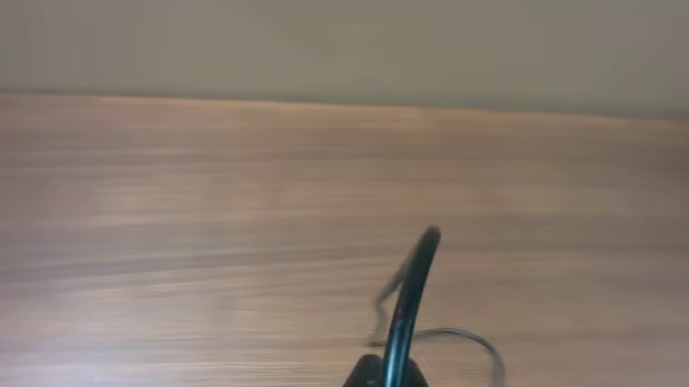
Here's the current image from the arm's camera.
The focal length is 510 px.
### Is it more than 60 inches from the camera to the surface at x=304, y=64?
no

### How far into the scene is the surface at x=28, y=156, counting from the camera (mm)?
574 millimetres

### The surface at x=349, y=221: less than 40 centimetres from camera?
no

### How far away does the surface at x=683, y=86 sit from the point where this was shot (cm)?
65.9 centimetres

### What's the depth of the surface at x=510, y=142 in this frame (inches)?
24.7 inches

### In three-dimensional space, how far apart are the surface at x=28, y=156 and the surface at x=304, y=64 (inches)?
12.5 inches

